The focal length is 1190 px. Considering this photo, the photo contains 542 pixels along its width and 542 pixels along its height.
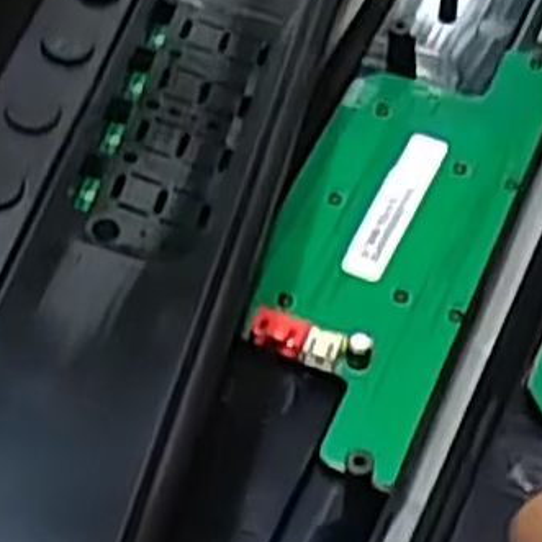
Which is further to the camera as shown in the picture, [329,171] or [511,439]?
[329,171]

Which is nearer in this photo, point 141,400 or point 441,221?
point 141,400

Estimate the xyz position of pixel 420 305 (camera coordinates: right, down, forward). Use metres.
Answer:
(0.036, 0.008, 0.288)

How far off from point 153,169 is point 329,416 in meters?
0.07

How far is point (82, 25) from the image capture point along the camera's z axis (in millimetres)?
273

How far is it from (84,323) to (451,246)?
10.8cm

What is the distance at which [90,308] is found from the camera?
23.0 centimetres

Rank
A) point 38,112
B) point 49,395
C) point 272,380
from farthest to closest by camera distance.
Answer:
1. point 272,380
2. point 38,112
3. point 49,395

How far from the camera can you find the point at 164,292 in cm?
23.4

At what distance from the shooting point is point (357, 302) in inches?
11.37

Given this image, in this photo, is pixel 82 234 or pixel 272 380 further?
pixel 272 380

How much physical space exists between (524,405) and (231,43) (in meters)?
0.11

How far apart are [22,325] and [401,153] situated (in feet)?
0.42

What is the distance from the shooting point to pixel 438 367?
0.28 meters

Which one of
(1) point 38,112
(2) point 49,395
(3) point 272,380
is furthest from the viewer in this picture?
(3) point 272,380

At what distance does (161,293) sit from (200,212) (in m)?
0.02

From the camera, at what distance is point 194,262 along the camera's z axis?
23.9cm

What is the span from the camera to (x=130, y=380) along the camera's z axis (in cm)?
22.3

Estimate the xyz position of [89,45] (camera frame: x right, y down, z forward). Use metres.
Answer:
(-0.042, -0.052, 0.271)

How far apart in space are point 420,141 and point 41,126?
0.11m

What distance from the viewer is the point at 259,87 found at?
0.27 meters

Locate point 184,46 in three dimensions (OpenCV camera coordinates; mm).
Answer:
(-20, -52, 273)

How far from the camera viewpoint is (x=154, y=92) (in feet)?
0.87
